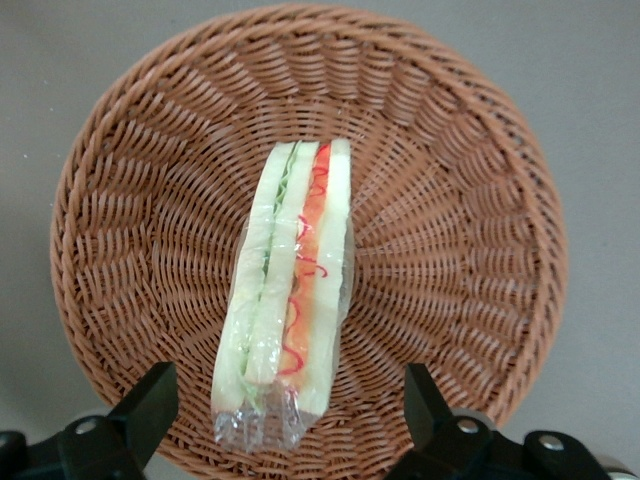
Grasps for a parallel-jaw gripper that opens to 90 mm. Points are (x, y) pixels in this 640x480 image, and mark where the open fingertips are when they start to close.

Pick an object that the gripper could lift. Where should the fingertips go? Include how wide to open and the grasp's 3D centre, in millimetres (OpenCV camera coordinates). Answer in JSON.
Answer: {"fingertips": [[209, 273], [370, 272]], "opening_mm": 76, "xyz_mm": [-16, 13, 181]}

